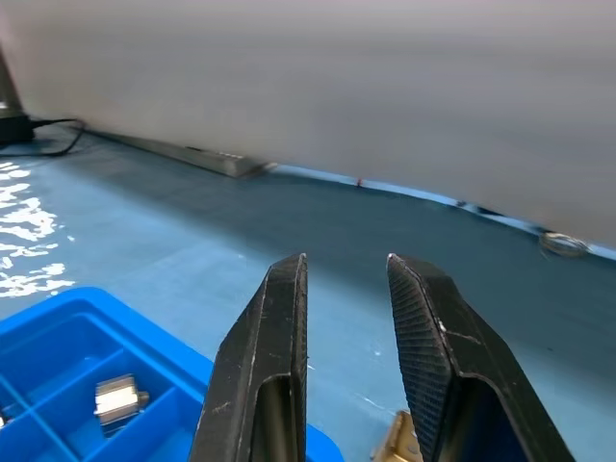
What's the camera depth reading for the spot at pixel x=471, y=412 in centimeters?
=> 6.1
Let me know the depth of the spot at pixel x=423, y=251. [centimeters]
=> 43.6
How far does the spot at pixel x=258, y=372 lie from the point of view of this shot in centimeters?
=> 6.1
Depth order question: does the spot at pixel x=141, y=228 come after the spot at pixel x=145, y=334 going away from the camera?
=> Yes
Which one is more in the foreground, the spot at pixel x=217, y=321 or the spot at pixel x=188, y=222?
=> spot at pixel x=217, y=321
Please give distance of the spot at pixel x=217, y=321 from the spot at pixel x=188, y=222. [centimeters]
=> 19.6
